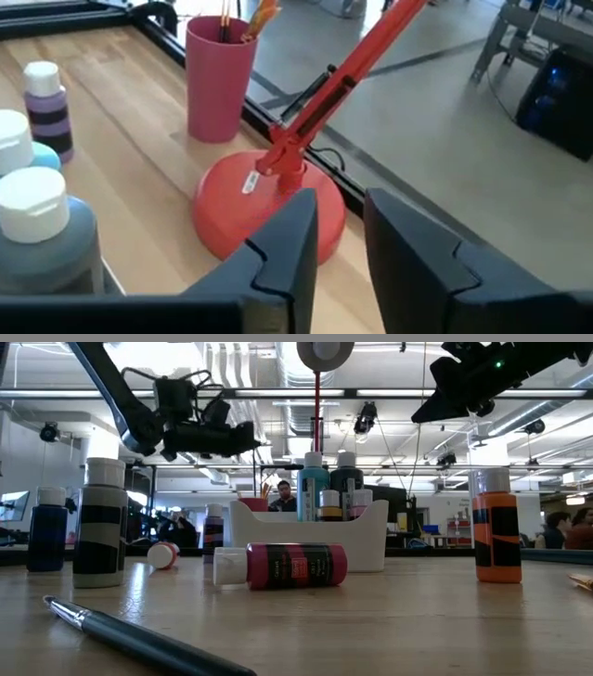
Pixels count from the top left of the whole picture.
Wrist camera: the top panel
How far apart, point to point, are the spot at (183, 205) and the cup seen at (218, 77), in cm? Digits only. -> 13.7
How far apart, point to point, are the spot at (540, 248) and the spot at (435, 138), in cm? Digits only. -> 73.6
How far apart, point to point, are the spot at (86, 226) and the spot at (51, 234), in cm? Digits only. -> 1.8
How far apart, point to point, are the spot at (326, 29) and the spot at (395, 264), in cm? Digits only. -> 321.3
